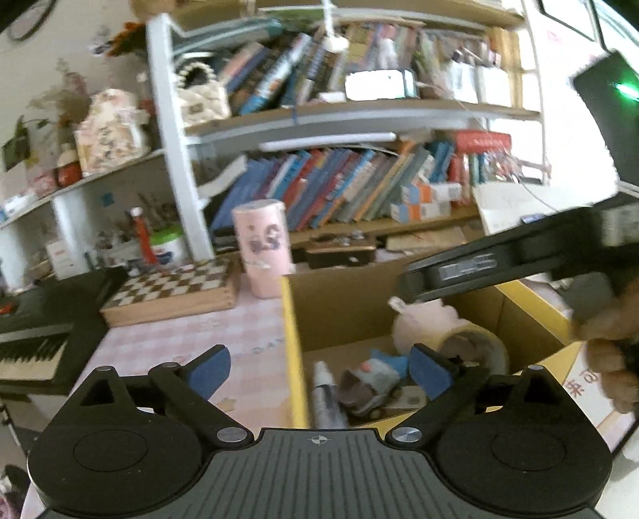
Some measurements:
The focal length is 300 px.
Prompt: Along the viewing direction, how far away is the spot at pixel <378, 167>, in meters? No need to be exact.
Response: Around 0.68m

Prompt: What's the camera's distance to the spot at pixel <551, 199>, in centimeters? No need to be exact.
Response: Around 52cm

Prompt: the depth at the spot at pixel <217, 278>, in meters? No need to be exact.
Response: Around 0.53m

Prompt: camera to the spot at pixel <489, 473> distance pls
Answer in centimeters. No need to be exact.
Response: Around 4cm

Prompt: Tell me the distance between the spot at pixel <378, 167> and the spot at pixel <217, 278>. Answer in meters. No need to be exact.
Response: Around 0.45m

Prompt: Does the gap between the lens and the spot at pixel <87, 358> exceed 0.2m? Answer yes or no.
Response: Yes

